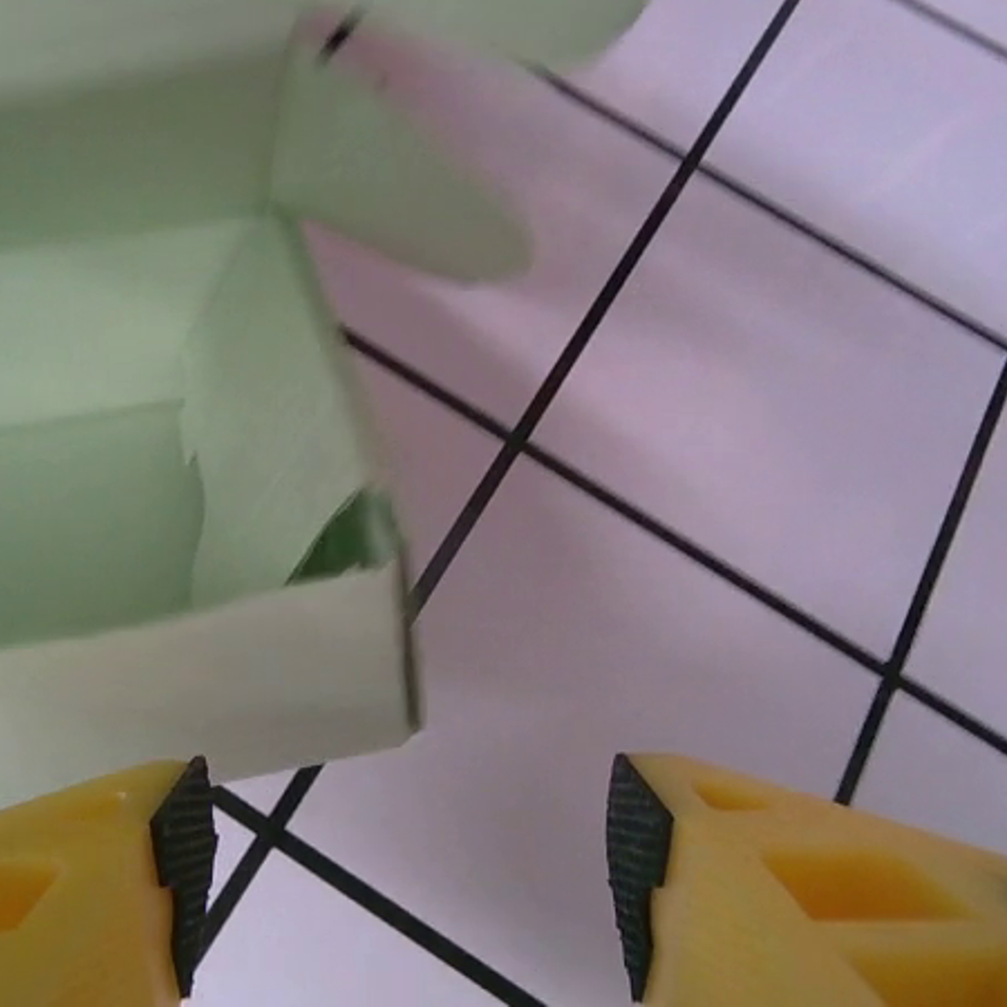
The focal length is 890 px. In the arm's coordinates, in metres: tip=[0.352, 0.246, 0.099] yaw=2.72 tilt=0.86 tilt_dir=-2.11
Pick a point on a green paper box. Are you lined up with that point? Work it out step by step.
Green paper box: at (36, 524)
Going straight down, the gripper lands at: (350, 822)
Offset right in the image ≈ -0.067 m
Offset up in the image ≈ 0.060 m
Image right, in the arm's axes = (cos(yaw), sin(yaw)) = (cos(2.72), sin(2.72)) = (-0.912, 0.409)
Image up, in the arm's axes = (-sin(yaw), cos(yaw)) = (-0.409, -0.912)
Move = offset right * image right + offset up * image up = -0.067 * (-0.912, 0.409) + 0.060 * (-0.409, -0.912) = (0.037, -0.082) m
Goal = tip + move = (0.352, 0.246) + (0.037, -0.082) = (0.389, 0.164) m
Distance to move = sqrt(0.037^2 + (-0.082)^2) = 0.090 m
Lined up (within 0.02 m)? 0.090 >= 0.02, so no
